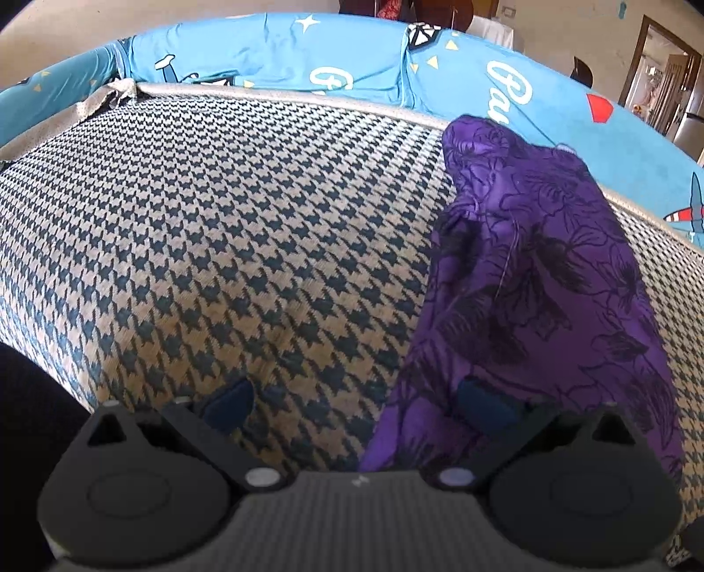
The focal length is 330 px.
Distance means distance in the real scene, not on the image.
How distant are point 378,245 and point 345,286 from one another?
2.16 inches

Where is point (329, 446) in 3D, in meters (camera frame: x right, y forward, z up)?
(-0.014, 0.148, -0.069)

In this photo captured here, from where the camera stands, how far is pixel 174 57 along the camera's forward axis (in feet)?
1.537

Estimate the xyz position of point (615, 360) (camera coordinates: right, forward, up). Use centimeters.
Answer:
(18.7, 18.4, -4.1)

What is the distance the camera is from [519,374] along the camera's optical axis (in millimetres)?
176

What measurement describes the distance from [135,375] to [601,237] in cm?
39.5

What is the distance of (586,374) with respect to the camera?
18.0 cm

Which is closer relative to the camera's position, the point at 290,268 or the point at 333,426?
the point at 333,426

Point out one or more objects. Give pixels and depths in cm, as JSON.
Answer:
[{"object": "purple cloth", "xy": [528, 273], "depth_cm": 22.9}, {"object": "wide cushion", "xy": [198, 229], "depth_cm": 23.8}, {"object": "bright blue printed sheet", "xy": [273, 53], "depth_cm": 44.5}]

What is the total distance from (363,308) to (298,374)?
0.061 metres

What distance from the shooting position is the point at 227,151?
33.7 cm

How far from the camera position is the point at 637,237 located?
0.344 metres

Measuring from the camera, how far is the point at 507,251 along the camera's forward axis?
0.663 feet

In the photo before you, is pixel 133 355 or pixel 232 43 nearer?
pixel 133 355

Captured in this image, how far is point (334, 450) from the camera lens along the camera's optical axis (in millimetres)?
147

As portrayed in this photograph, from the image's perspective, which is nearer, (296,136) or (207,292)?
(207,292)

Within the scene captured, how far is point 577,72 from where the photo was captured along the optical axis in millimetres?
1536

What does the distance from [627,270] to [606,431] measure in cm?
25.4
